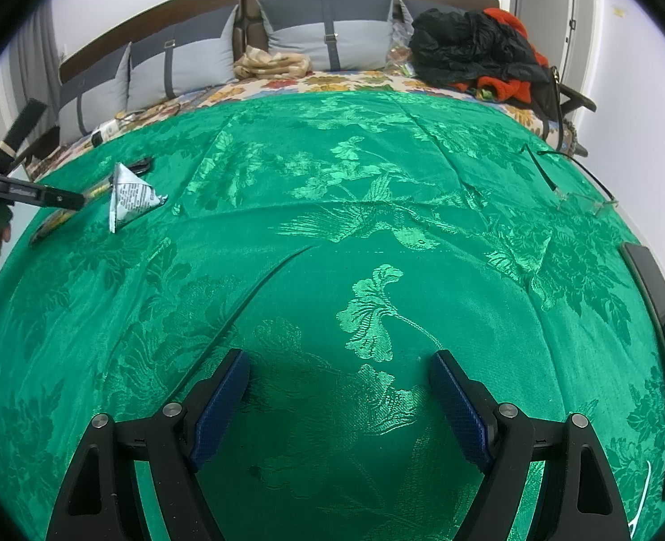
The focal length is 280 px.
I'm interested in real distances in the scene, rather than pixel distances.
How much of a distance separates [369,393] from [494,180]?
21.9cm

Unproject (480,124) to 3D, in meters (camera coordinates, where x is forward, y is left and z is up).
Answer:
(0.321, -0.215, 0.216)

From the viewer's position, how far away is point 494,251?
156mm

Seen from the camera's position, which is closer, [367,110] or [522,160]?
[522,160]

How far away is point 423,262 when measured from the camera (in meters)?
0.15

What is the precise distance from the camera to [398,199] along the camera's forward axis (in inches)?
7.54

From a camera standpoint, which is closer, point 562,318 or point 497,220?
point 562,318

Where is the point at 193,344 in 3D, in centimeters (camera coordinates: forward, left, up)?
(12.2, 7.0, -3.6)

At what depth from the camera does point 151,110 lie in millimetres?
796

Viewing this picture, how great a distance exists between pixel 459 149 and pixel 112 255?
341 mm

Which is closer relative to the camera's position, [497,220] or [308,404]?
[308,404]

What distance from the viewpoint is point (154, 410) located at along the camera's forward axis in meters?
0.10

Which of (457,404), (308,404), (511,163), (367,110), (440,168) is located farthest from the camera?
(367,110)

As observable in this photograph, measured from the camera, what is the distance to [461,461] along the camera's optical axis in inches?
3.34

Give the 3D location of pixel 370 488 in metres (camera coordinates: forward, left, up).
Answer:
(0.082, -0.015, -0.084)

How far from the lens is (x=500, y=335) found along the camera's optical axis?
12.0 cm

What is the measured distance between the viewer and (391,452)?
0.300ft

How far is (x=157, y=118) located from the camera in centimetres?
68.4

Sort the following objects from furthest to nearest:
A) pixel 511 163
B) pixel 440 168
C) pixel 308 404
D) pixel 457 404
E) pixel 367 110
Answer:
pixel 367 110 > pixel 511 163 > pixel 440 168 > pixel 308 404 > pixel 457 404

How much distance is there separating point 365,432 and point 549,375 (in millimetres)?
100

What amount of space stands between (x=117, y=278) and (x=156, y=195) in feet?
0.34

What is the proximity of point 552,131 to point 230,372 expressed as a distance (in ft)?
3.77

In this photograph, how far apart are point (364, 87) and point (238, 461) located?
0.89 m
